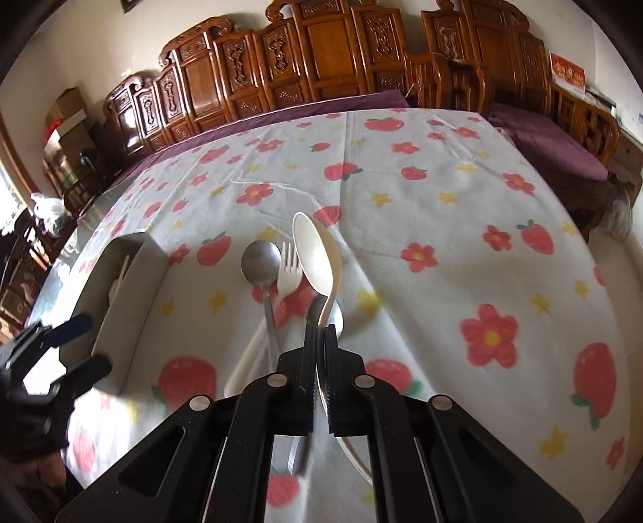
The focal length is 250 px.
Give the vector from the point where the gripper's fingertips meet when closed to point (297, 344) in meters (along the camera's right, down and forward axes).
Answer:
(-0.019, 0.021, 0.061)

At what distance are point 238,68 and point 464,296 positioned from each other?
4.469 ft

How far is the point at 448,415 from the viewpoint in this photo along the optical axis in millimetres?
58

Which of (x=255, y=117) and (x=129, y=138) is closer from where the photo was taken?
(x=255, y=117)

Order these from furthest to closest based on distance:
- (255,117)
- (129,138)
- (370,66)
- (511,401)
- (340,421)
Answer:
(129,138), (255,117), (370,66), (511,401), (340,421)

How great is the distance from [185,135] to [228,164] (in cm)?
112.6

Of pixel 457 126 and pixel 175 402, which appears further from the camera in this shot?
pixel 457 126

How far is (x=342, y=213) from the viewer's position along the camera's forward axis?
26.9 cm

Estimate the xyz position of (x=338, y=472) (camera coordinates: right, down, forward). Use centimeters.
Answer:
(1.3, 13.4, 12.6)

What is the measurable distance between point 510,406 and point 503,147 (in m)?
0.416

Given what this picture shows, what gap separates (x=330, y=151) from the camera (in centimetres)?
36.9

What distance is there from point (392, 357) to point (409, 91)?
1.027m

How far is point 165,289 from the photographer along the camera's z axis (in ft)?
0.859

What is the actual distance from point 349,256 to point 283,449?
0.175m

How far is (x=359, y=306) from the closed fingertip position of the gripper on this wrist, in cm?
7.7

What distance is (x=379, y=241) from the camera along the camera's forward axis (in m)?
0.236

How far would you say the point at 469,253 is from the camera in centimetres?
20.5

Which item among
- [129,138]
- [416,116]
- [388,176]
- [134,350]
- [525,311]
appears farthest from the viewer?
[129,138]

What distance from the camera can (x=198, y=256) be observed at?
0.282 m

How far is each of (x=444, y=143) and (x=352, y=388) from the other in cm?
40.8

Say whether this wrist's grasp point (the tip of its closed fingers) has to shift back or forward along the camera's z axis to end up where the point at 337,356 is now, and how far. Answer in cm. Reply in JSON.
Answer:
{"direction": "back", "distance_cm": 3.4}

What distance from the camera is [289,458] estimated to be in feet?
0.449

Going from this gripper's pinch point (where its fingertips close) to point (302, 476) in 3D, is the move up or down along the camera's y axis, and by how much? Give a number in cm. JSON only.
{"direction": "down", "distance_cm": 10.5}

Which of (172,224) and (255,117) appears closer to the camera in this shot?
(172,224)

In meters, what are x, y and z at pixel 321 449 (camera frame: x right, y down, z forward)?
(0.001, 0.122, 0.138)

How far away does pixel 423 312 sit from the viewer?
0.184 meters

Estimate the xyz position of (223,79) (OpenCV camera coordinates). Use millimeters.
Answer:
(-502, -996, 923)
